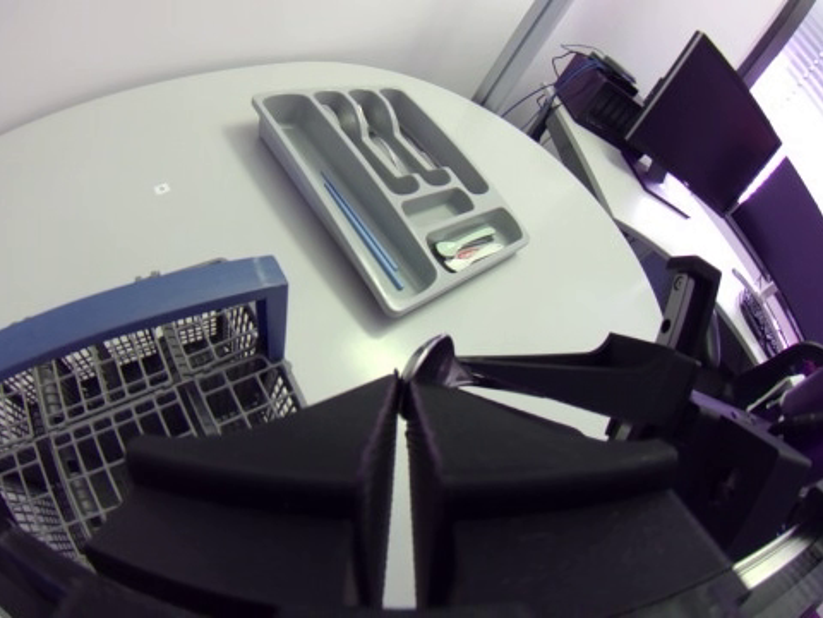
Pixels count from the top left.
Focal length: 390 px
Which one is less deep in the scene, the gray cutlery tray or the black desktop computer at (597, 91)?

gray cutlery tray

